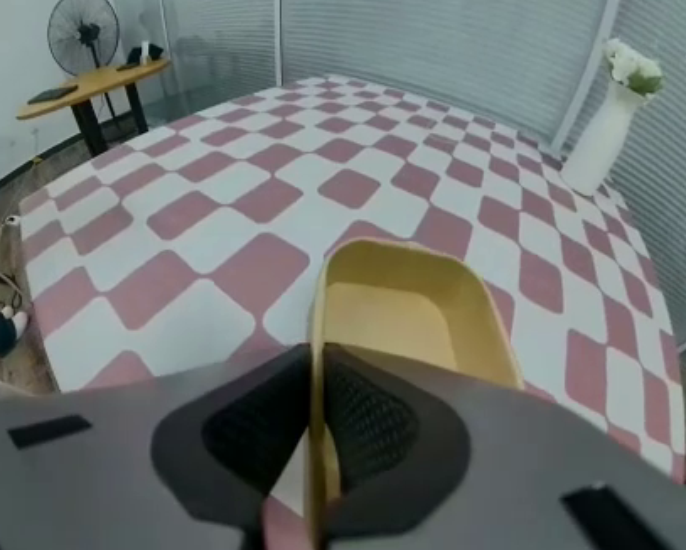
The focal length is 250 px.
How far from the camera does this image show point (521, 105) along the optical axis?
54.4 cm

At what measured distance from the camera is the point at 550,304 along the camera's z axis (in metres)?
0.252

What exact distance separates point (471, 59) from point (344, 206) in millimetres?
667

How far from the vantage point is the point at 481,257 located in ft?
0.924

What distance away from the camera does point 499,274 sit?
0.886 feet

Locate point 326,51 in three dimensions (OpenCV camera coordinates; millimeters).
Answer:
(-48, -804, 701)

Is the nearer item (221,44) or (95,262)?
(95,262)

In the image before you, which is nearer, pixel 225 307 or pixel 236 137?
pixel 225 307

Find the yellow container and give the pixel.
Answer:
[417, 311]

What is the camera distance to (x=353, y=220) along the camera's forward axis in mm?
294

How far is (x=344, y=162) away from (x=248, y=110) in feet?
1.008

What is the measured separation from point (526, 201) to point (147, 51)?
1786 millimetres

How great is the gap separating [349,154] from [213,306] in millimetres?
312

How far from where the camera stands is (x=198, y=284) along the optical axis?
0.220 metres

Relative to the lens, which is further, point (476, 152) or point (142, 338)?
point (476, 152)

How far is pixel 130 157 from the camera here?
328 mm

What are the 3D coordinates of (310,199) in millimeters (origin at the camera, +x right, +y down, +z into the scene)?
(-40, -94, 307)

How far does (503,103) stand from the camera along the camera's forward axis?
0.569 m
